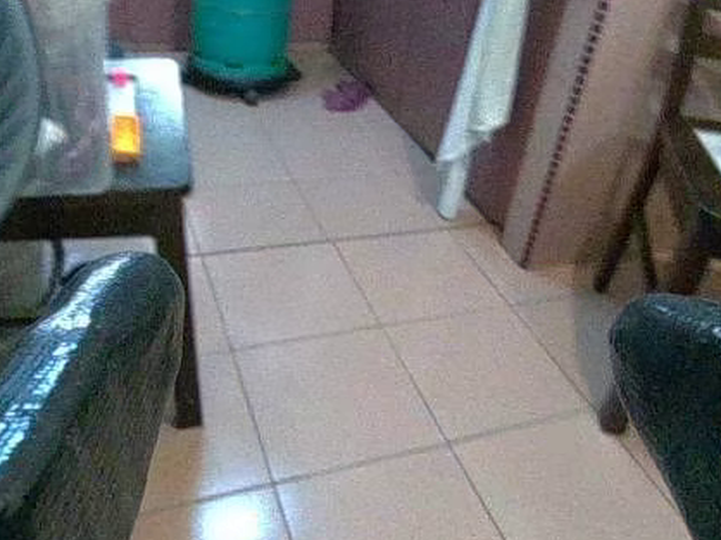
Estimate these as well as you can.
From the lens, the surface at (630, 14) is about 116.2 centimeters away.
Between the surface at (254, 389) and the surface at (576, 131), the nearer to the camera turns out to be the surface at (254, 389).
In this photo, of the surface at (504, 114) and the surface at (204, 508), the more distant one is the surface at (504, 114).
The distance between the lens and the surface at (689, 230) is 93.2 centimeters.
